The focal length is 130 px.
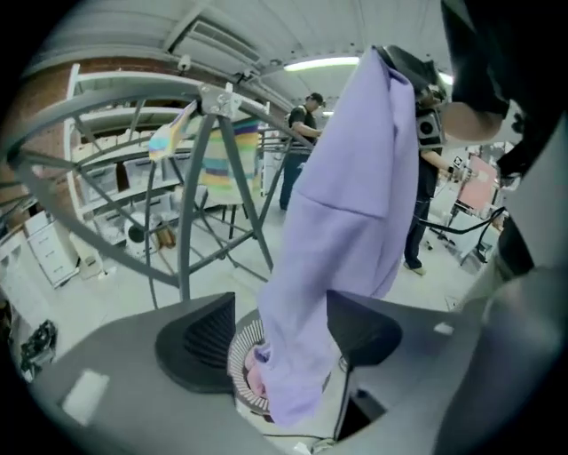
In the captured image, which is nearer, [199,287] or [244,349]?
[244,349]

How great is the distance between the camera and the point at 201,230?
1.48 metres

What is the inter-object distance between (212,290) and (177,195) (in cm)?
127.0

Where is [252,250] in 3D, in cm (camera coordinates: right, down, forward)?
(-29.0, 20.6, 124.2)

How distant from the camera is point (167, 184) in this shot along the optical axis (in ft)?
4.08

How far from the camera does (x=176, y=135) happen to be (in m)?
0.20

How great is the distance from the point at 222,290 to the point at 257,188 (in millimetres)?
746

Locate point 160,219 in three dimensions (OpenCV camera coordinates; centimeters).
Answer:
(-144.4, -10.0, 125.2)

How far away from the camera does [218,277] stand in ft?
2.98

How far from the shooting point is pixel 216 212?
197.5 centimetres

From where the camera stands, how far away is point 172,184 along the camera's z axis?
51.34 inches

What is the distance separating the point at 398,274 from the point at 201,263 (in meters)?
1.50

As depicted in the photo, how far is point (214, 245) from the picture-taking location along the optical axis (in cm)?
124.9

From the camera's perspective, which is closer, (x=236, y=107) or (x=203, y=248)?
(x=236, y=107)

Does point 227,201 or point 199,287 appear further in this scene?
point 199,287

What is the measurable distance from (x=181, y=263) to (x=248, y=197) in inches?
8.60

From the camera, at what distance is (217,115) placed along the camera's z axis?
18.9 cm

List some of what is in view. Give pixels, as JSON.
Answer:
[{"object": "garment", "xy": [345, 213]}]
